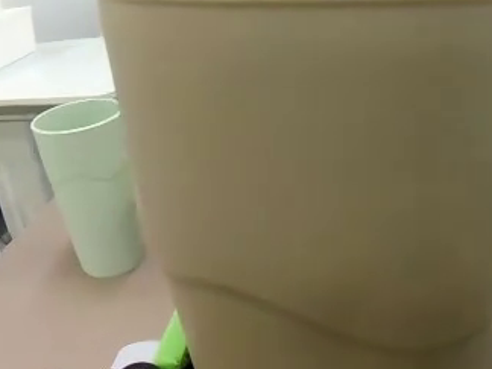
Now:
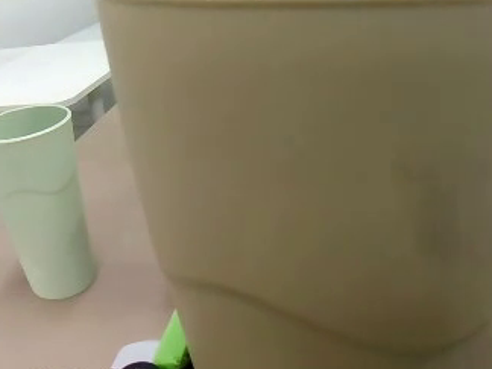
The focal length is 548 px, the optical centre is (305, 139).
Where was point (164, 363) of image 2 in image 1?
on the gripper
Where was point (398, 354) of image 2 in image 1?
on the gripper
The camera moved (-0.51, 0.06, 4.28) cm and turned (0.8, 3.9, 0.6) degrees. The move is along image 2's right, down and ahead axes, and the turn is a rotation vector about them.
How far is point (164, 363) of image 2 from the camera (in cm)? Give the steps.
Same point in image 1: it moves with the camera, so can't triangulate
Depth: about 10.6 cm
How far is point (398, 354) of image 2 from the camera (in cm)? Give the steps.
Same point in image 1: it moves with the camera, so can't triangulate
Depth: about 8.2 cm
